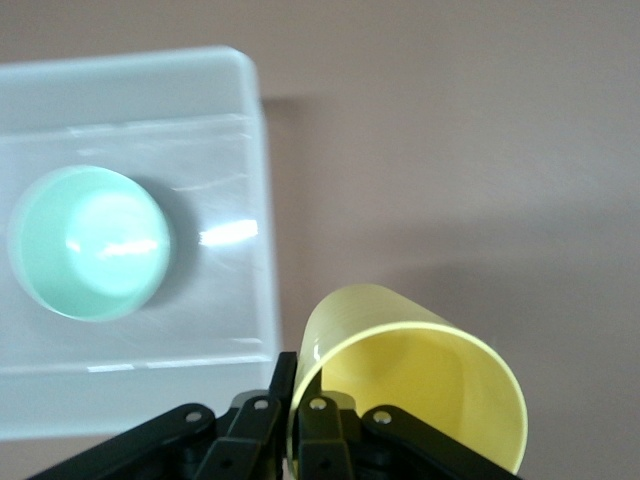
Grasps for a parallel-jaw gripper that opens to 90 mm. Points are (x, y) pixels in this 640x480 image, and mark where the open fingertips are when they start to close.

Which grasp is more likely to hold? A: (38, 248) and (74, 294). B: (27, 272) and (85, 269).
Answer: B

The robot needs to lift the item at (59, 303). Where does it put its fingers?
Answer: [[38, 310], [94, 268]]

